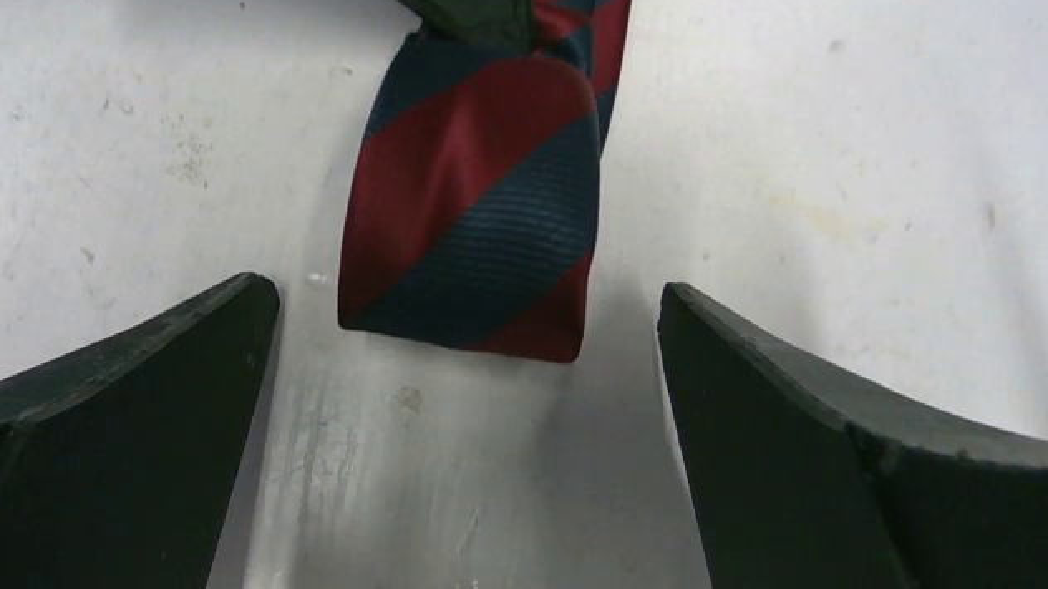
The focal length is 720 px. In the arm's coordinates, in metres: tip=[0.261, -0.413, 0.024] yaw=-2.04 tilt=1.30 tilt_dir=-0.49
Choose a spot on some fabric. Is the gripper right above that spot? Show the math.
Fabric: pixel (473, 194)
Spot straight below the gripper: (462, 294)
Error right in the image ≈ 0.001 m
Error up in the image ≈ 0.009 m
Image right, in the arm's axes = (cos(yaw), sin(yaw)) = (cos(-2.04), sin(-2.04)) = (-0.452, -0.892)
Image up, in the arm's axes = (-sin(yaw), cos(yaw)) = (0.892, -0.452)
Move = error right · image right + error up · image up = 0.001 · (-0.452, -0.892) + 0.009 · (0.892, -0.452) = (0.008, -0.005) m
Goal = tip + move = (0.261, -0.413) + (0.008, -0.005) = (0.269, -0.418) m
Length of the move = √(0.008² + (-0.005)²) = 0.009 m
Lined up (within 0.02 m)? 0.009 < 0.02, so yes
